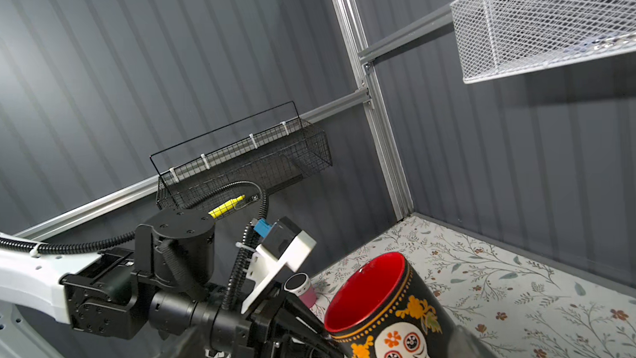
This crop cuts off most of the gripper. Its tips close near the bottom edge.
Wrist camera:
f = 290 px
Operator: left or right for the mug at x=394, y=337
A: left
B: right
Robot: B
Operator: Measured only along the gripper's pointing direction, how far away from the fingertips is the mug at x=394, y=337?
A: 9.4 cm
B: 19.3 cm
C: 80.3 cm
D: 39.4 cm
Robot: A
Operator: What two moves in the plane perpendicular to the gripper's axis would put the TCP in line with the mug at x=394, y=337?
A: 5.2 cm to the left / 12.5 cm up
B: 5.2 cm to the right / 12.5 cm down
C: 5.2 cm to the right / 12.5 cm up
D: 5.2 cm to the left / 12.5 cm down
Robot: B
